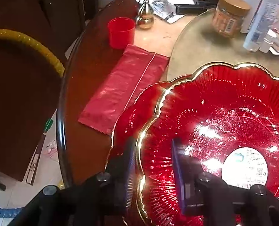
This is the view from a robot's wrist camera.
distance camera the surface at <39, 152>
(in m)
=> Depth: 0.959 metres.
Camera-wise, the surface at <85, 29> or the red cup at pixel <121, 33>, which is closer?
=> the red cup at pixel <121, 33>
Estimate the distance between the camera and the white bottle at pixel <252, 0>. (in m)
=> The white bottle at pixel <252, 0> sits about 0.266 metres away.
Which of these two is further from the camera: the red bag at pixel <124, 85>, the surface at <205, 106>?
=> The red bag at pixel <124, 85>, by depth.
